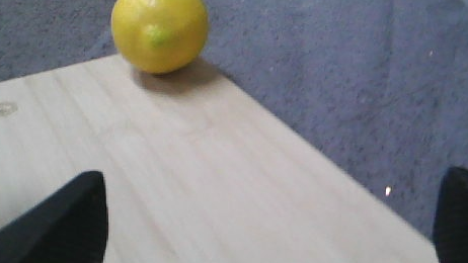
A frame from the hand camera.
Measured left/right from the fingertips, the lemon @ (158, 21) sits 2.9in left.
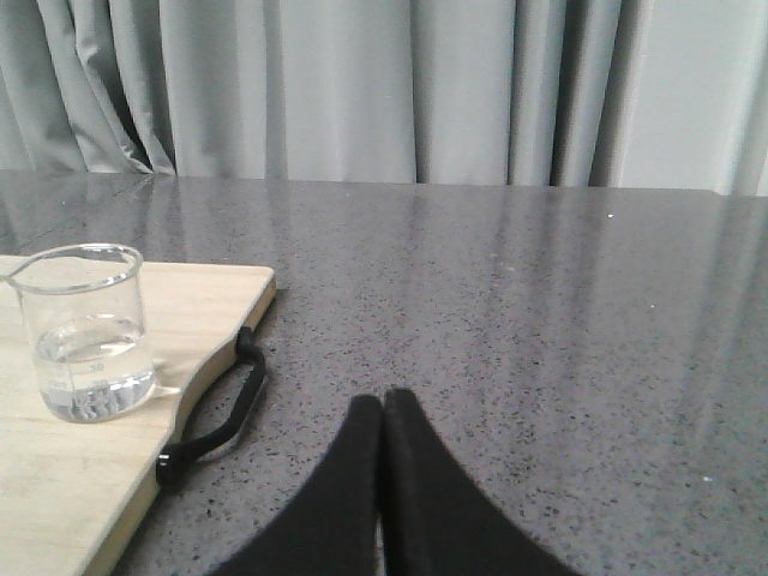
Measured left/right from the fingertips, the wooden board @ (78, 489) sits 4.2in left.
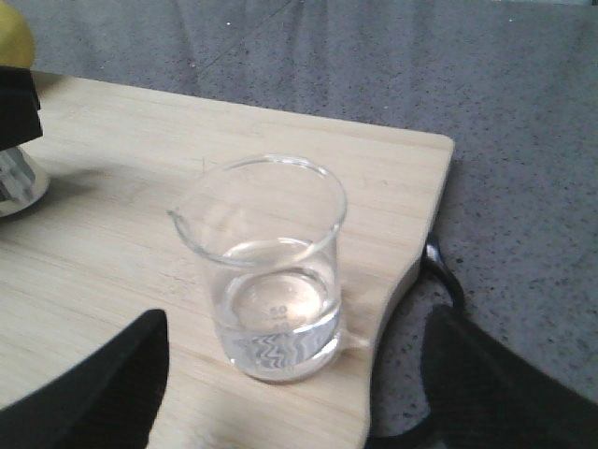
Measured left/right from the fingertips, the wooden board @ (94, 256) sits 3.6in left.
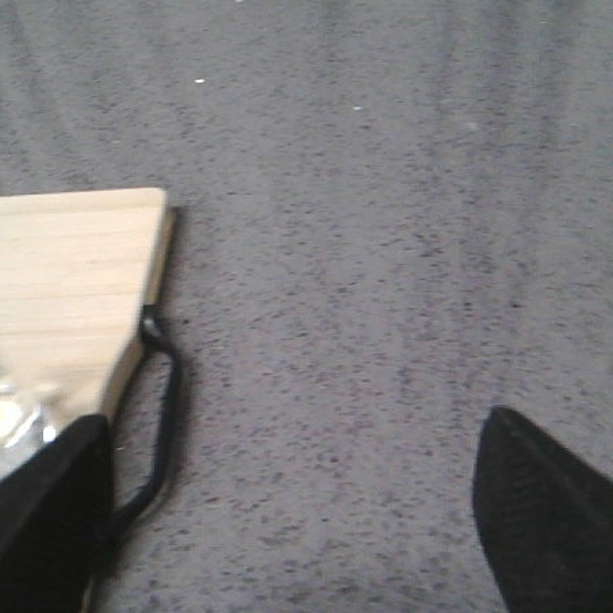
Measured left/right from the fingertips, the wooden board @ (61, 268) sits 4.3in left.
